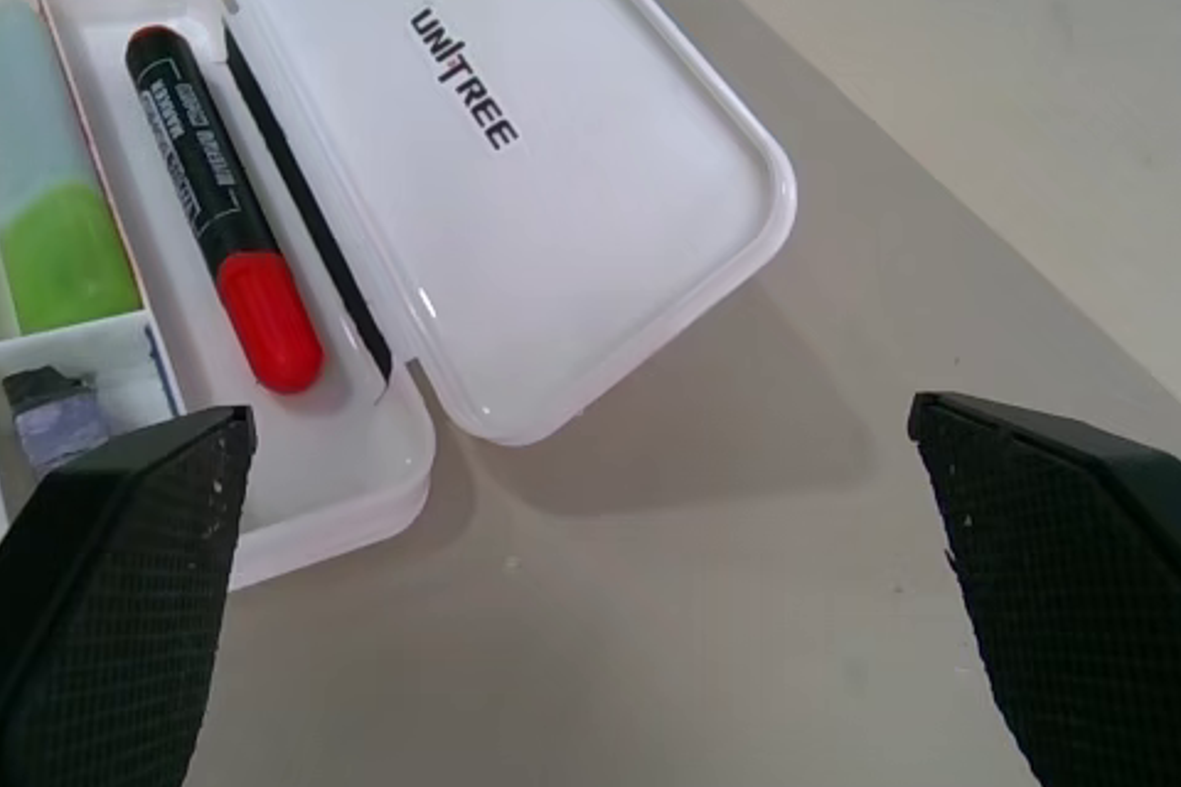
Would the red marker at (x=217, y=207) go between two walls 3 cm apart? yes
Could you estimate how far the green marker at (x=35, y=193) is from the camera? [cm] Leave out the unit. 22.3
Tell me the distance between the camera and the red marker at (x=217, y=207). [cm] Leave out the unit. 23.5
